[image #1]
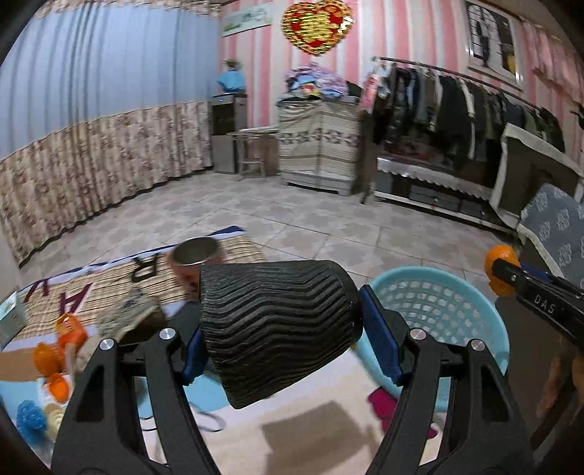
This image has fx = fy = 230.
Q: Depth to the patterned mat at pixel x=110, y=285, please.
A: approximately 0.30 m
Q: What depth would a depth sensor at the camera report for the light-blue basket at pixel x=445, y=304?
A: approximately 0.32 m
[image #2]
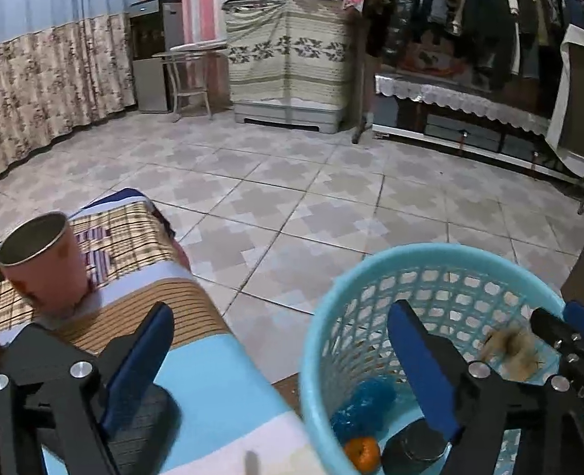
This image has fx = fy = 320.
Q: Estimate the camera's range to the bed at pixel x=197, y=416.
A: approximately 0.17 m
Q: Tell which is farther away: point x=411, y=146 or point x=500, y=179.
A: point x=411, y=146
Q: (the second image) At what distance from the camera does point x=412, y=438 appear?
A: approximately 0.27 m
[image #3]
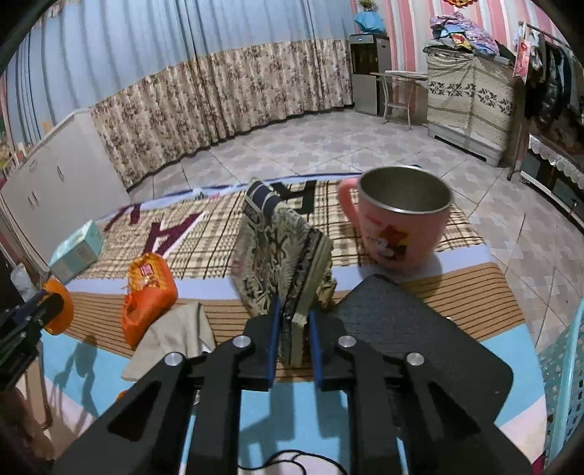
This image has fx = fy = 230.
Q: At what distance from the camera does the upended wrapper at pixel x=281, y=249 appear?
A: approximately 0.12 m
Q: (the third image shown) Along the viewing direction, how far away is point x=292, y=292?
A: approximately 0.11 m
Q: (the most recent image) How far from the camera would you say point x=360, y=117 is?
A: approximately 2.12 m
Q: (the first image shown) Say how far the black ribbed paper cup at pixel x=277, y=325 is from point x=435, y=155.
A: approximately 2.37 m
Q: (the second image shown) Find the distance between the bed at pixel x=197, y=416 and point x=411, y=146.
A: approximately 1.93 m
